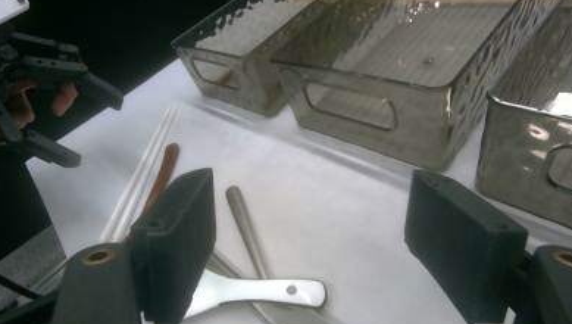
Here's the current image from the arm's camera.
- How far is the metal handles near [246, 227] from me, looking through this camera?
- 25.4 cm
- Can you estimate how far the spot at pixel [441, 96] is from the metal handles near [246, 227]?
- 16.6 cm
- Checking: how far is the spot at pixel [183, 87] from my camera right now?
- 47.3 cm
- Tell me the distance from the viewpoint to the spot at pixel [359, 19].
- 36.0 cm
